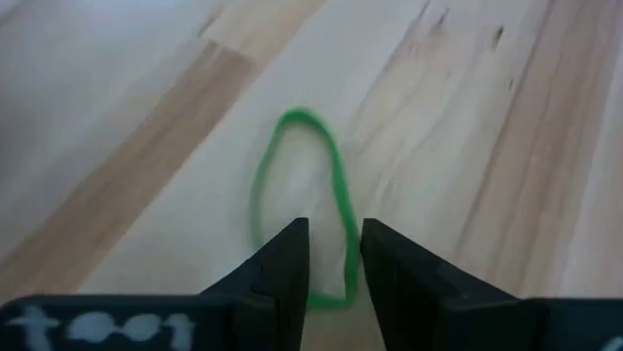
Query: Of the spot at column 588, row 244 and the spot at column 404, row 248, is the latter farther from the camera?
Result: no
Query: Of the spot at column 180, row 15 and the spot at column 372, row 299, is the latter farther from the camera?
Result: no
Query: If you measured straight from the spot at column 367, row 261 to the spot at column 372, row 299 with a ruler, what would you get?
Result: 11 mm
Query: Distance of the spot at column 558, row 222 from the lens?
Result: 110 mm
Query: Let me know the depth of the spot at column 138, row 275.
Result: 102 mm
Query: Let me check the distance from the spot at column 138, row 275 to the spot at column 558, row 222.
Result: 137 mm
